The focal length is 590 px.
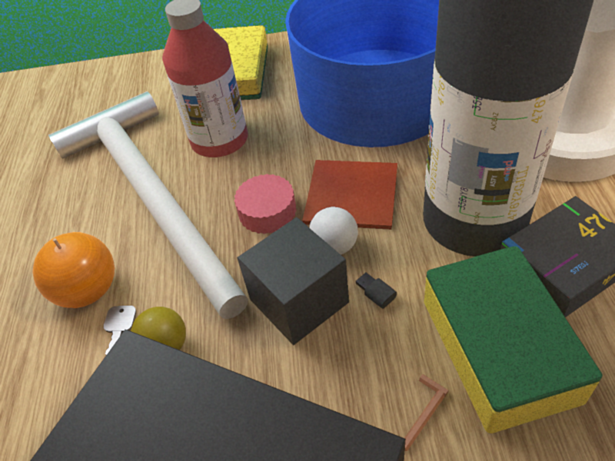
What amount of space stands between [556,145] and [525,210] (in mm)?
92

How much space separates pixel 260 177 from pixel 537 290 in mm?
253

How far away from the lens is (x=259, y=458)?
12.90 inches

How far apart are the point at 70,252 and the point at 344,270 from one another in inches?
8.22

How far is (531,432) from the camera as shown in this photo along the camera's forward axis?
38.0cm

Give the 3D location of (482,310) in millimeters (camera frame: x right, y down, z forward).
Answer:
(118, 54, 396)

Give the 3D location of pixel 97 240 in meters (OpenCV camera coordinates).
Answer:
(-0.168, 0.008, 0.469)

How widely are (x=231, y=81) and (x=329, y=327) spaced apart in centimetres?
24.7

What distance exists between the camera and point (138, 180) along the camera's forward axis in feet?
1.77

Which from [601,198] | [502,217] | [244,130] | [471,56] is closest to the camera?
[471,56]

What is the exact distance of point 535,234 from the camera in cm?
44.9

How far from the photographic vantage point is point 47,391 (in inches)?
17.10

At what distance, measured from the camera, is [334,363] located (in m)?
0.43

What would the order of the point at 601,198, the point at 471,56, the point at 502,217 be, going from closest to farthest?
the point at 471,56
the point at 502,217
the point at 601,198

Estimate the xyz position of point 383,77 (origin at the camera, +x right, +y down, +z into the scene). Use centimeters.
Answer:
(6.6, -13.2, 50.8)

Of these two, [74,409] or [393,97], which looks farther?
[393,97]

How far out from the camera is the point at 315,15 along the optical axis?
24.23 inches

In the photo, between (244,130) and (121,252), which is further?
(244,130)

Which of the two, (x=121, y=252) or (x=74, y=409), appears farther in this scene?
(x=121, y=252)

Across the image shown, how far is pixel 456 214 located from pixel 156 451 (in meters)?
0.27

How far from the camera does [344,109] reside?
545 mm

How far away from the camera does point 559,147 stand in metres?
0.50

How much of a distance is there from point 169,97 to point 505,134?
0.41 metres
